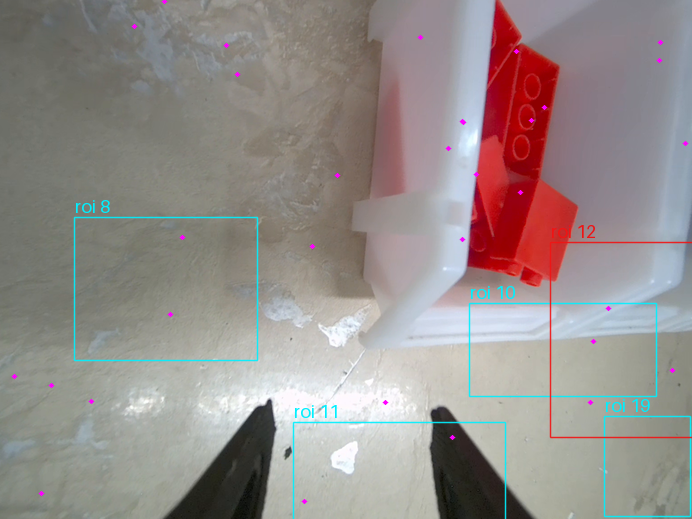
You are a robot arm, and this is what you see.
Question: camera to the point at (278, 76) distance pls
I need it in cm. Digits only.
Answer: 14.3

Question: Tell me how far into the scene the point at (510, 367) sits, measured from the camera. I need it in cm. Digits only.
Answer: 21.2

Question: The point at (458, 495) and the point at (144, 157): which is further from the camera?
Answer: point at (144, 157)

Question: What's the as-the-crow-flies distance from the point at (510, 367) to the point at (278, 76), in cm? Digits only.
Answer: 22.5

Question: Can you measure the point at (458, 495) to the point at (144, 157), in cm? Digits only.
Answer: 15.6

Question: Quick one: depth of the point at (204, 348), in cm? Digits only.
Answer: 14.4

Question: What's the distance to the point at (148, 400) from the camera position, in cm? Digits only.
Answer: 13.8

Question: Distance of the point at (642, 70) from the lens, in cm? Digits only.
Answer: 13.1

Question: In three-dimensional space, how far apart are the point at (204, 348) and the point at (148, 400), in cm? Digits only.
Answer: 3.0

